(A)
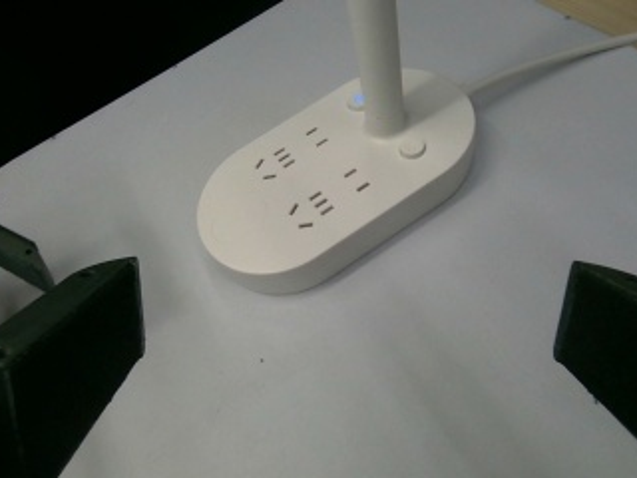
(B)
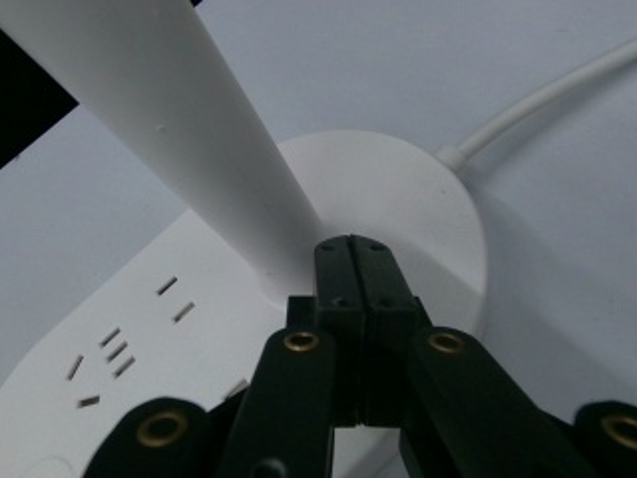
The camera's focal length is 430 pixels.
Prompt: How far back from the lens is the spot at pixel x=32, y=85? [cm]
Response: 29.1cm.

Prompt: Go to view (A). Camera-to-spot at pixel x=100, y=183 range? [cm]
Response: 33.8cm.

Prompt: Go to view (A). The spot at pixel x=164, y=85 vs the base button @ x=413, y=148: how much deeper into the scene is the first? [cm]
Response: 13.6cm.

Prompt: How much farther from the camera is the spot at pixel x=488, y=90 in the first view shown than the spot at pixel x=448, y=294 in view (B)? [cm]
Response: 19.0cm.

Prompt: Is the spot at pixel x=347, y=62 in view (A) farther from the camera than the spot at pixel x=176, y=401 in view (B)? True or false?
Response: True.

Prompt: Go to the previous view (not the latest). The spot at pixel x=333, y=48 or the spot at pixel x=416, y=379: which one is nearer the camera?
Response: The spot at pixel x=416, y=379.

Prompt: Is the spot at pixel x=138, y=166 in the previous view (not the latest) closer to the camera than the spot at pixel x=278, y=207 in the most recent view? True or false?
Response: False.

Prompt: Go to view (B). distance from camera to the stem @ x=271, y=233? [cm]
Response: 9.7cm.

